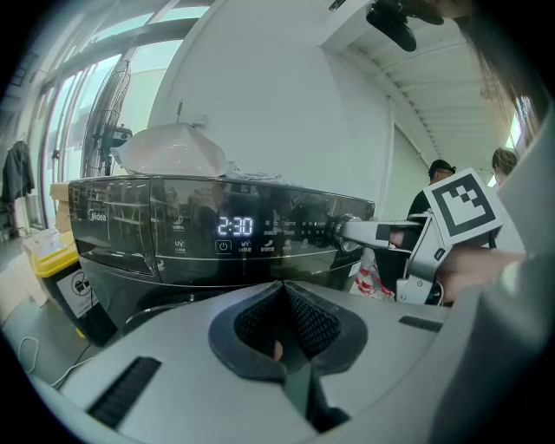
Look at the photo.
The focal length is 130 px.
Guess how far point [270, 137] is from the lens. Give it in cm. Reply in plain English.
Around 81 cm.
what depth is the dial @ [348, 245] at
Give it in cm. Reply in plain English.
Roughly 20 cm from the viewpoint.
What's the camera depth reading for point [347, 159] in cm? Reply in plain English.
Somewhere near 109 cm.
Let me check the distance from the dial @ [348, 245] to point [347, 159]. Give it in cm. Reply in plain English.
Best guess: 121 cm.
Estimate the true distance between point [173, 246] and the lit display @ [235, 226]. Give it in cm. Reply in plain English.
Estimated: 8 cm.
